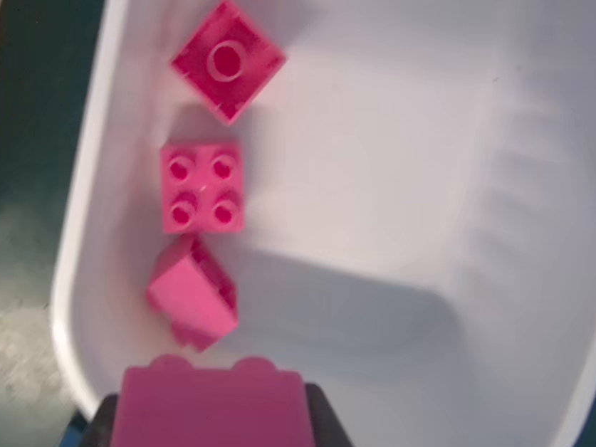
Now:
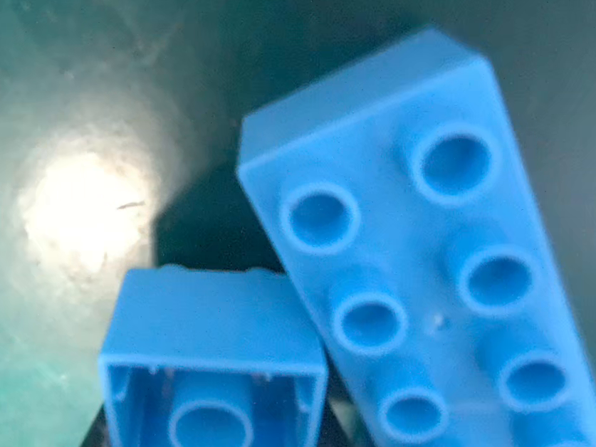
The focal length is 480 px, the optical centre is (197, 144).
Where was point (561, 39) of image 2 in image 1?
out of view
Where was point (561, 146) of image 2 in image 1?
out of view
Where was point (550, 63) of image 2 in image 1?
out of view
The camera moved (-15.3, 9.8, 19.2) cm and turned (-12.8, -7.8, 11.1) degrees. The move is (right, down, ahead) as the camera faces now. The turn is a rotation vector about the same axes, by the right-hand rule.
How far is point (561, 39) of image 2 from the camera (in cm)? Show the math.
Same point in image 1: out of view, so can't triangulate
Estimated depth ≈ 7.1 cm
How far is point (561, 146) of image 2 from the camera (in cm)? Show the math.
Same point in image 1: out of view, so can't triangulate
Estimated depth ≈ 7.6 cm
